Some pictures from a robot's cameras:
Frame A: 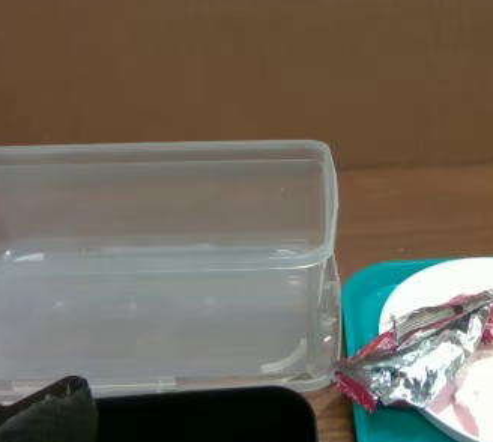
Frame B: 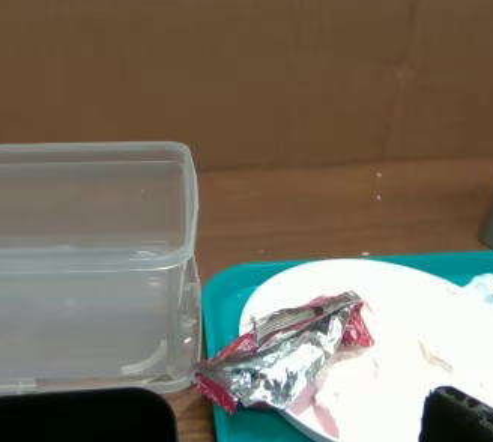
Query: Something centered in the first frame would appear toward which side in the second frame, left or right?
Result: Left
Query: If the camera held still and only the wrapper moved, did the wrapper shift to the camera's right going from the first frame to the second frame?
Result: No
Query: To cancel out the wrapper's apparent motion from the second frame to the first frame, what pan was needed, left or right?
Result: Right
